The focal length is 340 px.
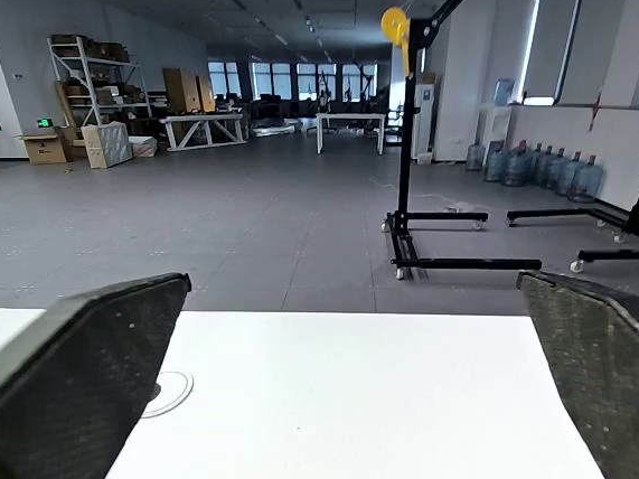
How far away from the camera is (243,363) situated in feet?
1.19

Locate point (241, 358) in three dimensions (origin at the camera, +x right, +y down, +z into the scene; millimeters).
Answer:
(-85, 130, 367)

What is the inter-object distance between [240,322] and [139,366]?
1.206 feet

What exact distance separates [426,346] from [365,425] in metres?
0.13

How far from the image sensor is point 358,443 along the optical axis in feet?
0.87

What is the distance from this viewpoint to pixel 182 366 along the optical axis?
1.184ft

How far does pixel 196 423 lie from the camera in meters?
0.29

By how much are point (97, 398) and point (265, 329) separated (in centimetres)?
35.9

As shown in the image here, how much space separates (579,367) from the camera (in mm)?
66

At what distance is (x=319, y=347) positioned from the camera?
37.9cm

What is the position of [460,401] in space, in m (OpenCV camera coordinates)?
(0.131, 0.150, 0.298)

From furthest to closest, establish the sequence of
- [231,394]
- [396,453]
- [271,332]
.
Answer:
[271,332] > [231,394] > [396,453]

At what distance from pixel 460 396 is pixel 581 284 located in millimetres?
281

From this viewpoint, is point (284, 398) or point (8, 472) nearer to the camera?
point (8, 472)

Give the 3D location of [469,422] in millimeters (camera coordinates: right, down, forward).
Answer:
(129, 158, 276)

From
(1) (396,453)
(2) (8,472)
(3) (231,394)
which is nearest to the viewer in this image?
(2) (8,472)

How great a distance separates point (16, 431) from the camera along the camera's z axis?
4.8 cm

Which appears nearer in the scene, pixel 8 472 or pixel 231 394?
pixel 8 472

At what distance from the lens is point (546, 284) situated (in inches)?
3.07

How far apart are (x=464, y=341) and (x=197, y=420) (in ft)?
0.94

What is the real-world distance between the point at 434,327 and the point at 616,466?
0.36 m

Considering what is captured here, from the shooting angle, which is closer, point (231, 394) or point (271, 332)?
point (231, 394)

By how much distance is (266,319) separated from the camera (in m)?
0.43
